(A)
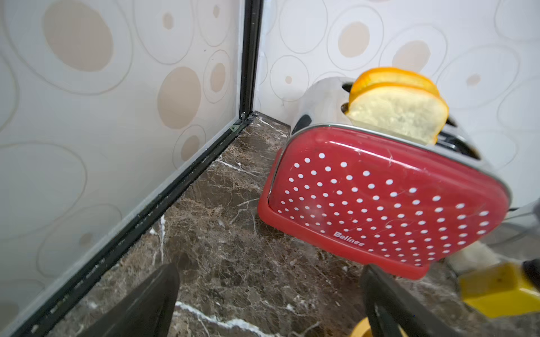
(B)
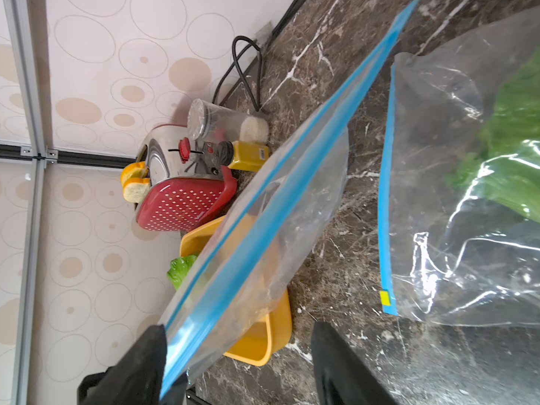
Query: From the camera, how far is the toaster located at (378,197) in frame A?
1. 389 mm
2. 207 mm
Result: 2.
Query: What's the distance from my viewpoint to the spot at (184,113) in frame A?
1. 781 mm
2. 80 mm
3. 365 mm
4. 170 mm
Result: 3.
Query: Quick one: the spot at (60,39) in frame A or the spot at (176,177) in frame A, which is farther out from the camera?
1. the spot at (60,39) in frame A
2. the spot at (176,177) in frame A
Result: 2.
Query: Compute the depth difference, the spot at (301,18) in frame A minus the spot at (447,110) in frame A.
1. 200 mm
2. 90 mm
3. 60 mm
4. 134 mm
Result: 1.
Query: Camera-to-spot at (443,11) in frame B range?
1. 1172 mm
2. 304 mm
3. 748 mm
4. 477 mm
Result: 2.
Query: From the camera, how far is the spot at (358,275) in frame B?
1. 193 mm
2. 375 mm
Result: 2.
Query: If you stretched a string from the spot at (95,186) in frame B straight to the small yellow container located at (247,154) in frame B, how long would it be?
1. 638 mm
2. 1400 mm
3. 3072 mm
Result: 1.
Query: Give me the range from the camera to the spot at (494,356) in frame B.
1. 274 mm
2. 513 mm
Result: 1.
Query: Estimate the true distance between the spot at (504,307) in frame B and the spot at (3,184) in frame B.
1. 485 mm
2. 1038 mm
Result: 2.
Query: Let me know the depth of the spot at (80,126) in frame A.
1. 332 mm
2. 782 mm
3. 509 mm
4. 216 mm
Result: 4.
